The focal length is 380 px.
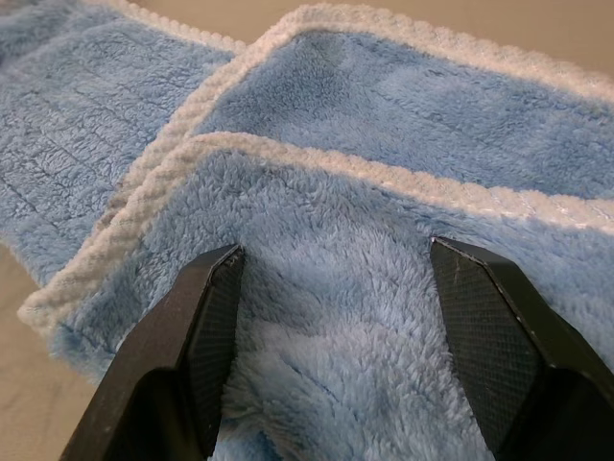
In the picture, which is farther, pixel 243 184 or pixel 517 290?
pixel 243 184

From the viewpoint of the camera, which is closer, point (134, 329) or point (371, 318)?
point (134, 329)

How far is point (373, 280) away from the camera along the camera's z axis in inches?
3.77

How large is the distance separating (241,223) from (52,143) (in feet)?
0.250

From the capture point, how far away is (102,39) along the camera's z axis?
15.0cm

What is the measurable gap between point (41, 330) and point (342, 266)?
7.7 cm

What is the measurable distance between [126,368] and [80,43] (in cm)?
14.6

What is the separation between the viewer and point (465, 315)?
80mm

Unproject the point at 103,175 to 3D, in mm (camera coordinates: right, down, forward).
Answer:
(-62, -17, 118)

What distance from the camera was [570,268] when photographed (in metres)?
0.091

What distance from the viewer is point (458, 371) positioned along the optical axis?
0.080 m

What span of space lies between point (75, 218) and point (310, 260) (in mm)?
71

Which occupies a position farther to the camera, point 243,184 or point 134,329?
point 243,184

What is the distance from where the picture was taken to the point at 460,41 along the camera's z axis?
0.131 m

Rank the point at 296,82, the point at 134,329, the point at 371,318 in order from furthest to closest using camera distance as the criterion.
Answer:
the point at 296,82, the point at 371,318, the point at 134,329

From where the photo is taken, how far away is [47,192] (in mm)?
116

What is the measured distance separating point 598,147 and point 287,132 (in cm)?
9.1

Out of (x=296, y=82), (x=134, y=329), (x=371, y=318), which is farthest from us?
(x=296, y=82)

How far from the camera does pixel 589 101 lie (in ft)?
0.376

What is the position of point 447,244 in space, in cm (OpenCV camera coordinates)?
(3.4, 0.3, 8.9)

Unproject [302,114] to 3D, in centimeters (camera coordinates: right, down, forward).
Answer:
(0.0, -3.8, 12.5)

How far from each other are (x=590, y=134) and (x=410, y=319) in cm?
8.0

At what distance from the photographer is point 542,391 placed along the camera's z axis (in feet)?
0.189
